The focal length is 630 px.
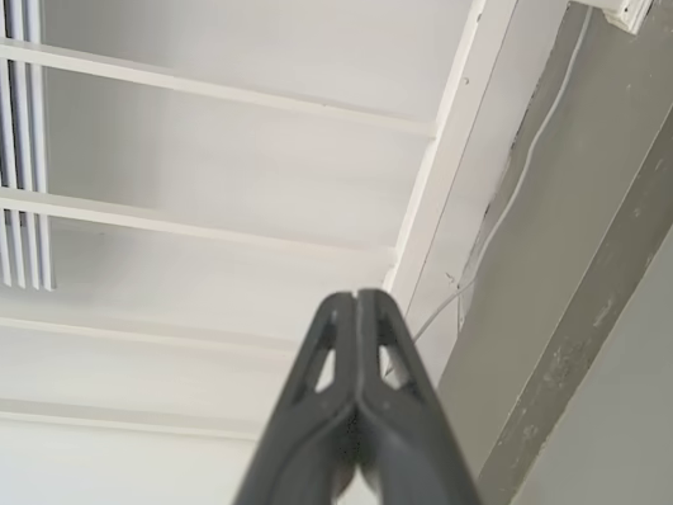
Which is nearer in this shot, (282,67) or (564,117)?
(564,117)

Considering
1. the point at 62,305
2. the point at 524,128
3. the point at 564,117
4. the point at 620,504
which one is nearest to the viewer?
the point at 620,504

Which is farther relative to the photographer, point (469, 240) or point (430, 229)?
point (469, 240)

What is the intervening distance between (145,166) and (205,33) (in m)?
0.247

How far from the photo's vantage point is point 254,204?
1.092 metres

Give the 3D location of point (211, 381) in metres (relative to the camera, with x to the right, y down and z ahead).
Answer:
(-0.220, 0.227, 1.094)

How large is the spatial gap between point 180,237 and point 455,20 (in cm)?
57.6

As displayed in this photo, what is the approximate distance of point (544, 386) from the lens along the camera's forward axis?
0.839 m

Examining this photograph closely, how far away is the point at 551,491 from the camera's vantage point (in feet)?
2.851

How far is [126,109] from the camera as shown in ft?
3.242

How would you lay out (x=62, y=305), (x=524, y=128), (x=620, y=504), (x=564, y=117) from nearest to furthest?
(x=620, y=504), (x=564, y=117), (x=524, y=128), (x=62, y=305)

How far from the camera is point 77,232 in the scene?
3.488 ft

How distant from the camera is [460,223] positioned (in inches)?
43.80

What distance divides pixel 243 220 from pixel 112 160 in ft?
0.789

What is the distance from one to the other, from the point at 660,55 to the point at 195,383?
85.3cm

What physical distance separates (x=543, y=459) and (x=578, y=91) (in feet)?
1.704

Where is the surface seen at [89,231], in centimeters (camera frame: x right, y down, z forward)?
(-42.5, -3.6, 107.0)

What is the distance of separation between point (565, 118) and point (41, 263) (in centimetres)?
77.6

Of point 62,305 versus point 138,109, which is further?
point 62,305

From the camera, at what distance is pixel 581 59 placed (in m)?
0.828

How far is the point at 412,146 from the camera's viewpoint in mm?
1038

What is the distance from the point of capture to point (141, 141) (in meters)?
1.018

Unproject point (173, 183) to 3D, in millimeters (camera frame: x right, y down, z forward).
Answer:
(-277, -117, 1060)
